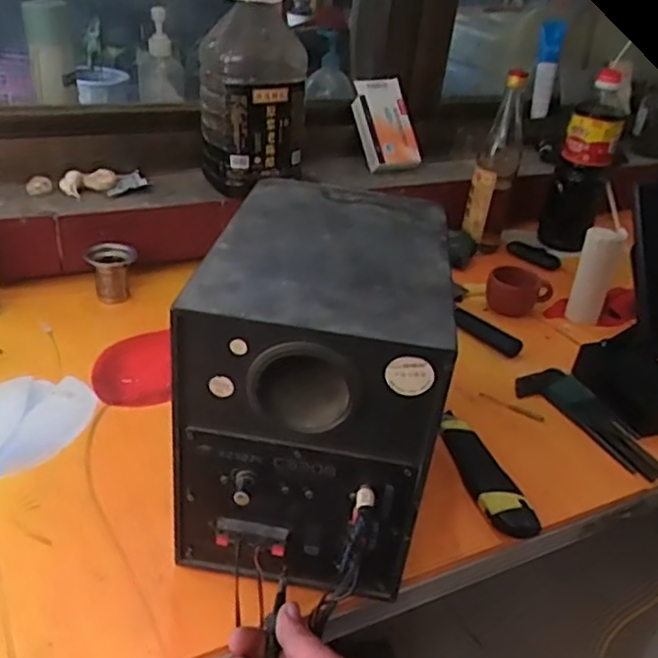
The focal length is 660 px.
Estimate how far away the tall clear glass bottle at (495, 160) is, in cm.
95.6
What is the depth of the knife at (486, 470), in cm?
60.3
